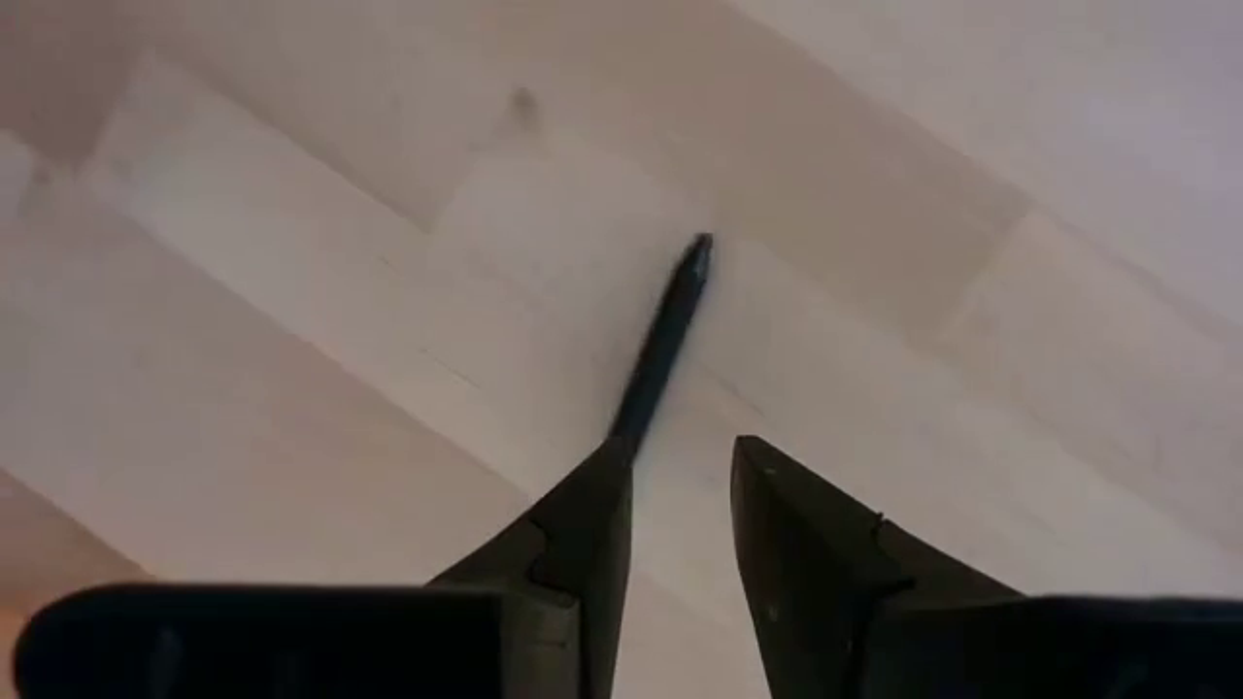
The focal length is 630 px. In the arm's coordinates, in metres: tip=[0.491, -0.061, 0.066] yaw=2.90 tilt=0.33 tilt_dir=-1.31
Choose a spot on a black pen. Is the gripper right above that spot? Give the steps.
Black pen: pixel (661, 346)
Going straight down, the gripper lands at: (704, 407)
Gap right in the picture ≈ -0.012 m
Gap up in the picture ≈ 0.017 m
Picture right, in the arm's axes = (cos(yaw), sin(yaw)) = (cos(2.90), sin(2.90)) = (-0.971, 0.239)
Picture up, in the arm's axes = (-sin(yaw), cos(yaw)) = (-0.239, -0.971)
Move = gap right · picture right + gap up · picture up = -0.012 · (-0.971, 0.239) + 0.017 · (-0.239, -0.971) = (0.008, -0.019) m
New position = tip + move = (0.491, -0.061) + (0.008, -0.019) = (0.499, -0.080) m
Length of the move = √(0.008² + (-0.019)²) = 0.021 m
Lined up (within 0.02 m)? 0.021 ≥ 0.02, so no
